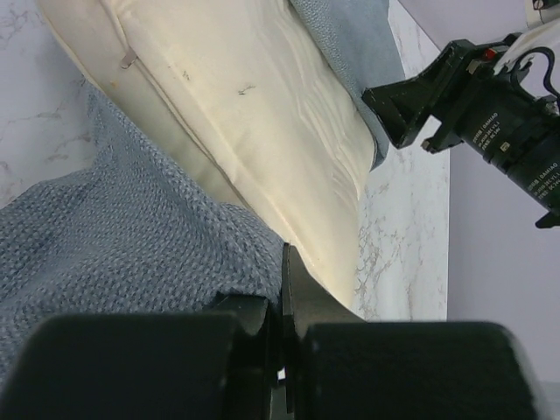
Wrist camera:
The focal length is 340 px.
Straight-line distance, the surface at <308, 287> to the surface at <38, 139>: 27.3 cm.
The surface at <390, 183> and the surface at <437, 225> sit about 22.6 cm from each other.
The camera sees the surface at <409, 76> at a depth of 72.2 cm.
Measured from the camera, the closer of the surface at <308, 287> and the surface at <238, 178> is the surface at <308, 287>.
The depth of the surface at <38, 139> is 26.5 cm.
